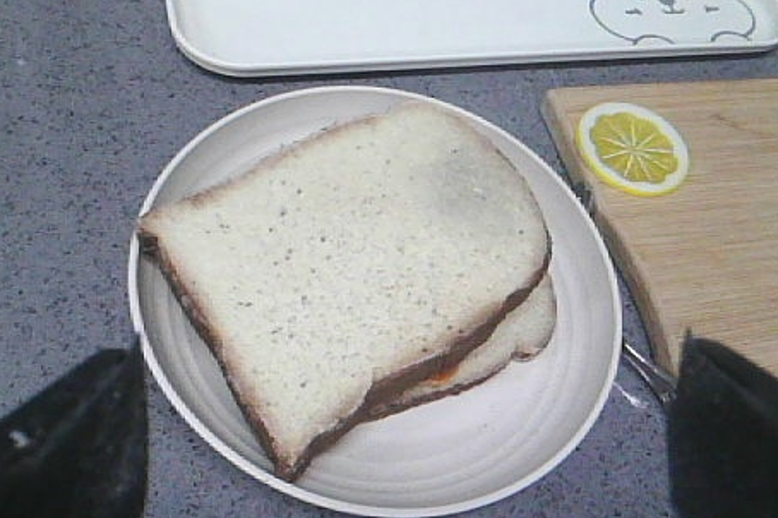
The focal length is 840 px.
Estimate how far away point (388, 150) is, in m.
0.340
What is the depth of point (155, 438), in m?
0.305
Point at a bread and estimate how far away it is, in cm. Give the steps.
Pixel: (348, 266)
Edges: (211, 350), (517, 171)
Apparent size = sqrt((517 - 211)^2 + (350 - 171)^2) = 355 px
Real size: about 14.0 cm
Distance from the camera = focal length * real size / apparent size = 840 * 14.0 / 355 = 33.1 cm
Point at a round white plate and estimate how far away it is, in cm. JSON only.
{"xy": [460, 453], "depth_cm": 32.2}
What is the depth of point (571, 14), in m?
0.506
